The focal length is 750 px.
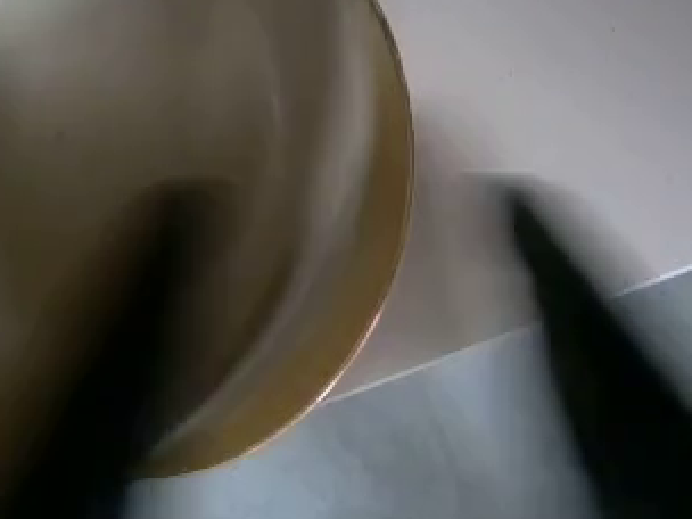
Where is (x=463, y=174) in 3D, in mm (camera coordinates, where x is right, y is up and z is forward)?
(30, 23, 196)

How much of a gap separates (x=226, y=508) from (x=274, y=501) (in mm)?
46

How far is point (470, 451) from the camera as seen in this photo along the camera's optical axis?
1.980 ft

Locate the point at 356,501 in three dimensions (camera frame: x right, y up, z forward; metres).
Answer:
(0.007, -0.198, 0.628)

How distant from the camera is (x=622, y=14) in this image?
0.190 meters

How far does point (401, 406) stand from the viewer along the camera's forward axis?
24.34 inches

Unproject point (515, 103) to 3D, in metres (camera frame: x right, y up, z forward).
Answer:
(0.044, 0.041, 0.195)

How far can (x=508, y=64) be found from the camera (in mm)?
195

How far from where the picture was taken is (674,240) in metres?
0.187

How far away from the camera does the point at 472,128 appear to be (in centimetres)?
19.6

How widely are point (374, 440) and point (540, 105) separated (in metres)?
0.469

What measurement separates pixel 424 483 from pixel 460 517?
0.037m

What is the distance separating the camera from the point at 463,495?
0.605 m

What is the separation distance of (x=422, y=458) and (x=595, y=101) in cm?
46.6

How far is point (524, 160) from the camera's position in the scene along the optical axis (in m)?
0.195

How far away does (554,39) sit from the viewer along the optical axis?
19.4 cm
